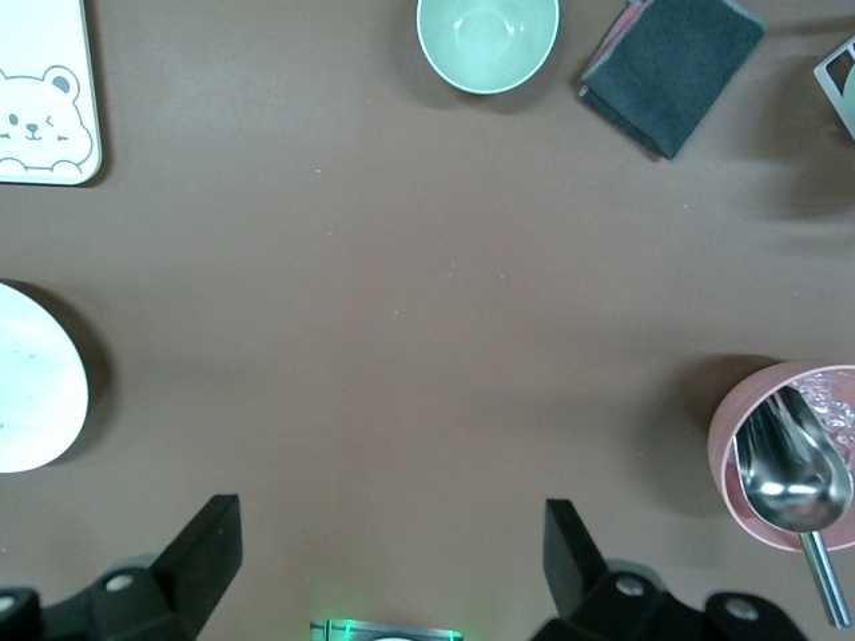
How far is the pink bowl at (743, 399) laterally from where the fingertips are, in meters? 0.312 meters to the right
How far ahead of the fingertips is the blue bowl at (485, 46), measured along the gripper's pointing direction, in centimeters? 34.0 centimeters
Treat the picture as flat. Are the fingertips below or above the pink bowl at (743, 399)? below
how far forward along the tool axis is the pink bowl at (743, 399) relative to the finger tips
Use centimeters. 31.9 centimeters
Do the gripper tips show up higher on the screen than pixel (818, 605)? yes
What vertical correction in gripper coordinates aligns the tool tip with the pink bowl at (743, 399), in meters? 0.052 meters down
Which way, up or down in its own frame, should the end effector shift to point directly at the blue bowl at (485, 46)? up
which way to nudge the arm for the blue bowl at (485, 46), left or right right
